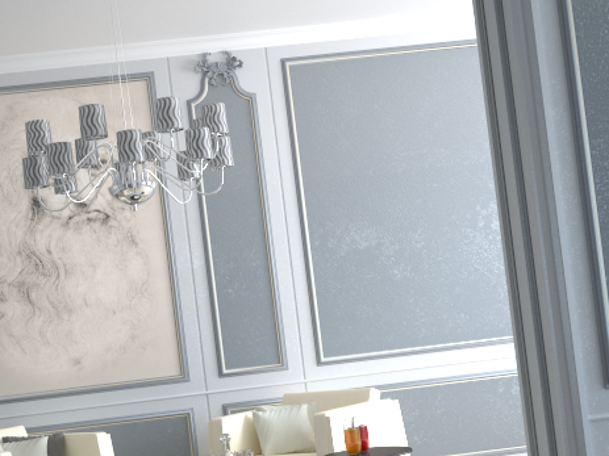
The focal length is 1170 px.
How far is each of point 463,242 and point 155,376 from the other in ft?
6.60

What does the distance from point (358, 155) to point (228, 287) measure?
1.11 meters

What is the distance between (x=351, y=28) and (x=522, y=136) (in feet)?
12.5

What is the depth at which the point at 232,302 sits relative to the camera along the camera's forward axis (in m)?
6.87

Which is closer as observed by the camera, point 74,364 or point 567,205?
point 567,205

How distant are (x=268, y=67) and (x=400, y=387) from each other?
2056mm

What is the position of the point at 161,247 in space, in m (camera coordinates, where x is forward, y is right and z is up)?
(6.83, -0.84, -0.12)

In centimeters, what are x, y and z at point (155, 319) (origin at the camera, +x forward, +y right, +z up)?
(679, -87, -54)

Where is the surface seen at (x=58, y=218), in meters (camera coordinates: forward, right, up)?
(6.74, -1.44, 0.06)

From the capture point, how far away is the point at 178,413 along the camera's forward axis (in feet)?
22.1

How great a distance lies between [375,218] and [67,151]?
2.47 metres

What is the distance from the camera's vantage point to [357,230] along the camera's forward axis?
704 cm

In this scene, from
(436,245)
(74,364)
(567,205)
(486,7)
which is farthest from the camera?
(436,245)

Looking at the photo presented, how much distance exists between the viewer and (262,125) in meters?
7.00

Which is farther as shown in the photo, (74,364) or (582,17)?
(74,364)

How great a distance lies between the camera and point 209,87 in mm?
6971

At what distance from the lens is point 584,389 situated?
3.37 m

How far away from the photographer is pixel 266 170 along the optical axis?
22.9ft

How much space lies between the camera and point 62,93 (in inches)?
268

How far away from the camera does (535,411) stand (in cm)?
355

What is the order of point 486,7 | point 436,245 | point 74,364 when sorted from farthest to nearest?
point 436,245 → point 74,364 → point 486,7

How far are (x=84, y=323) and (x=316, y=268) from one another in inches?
55.5

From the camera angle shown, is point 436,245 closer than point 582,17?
No
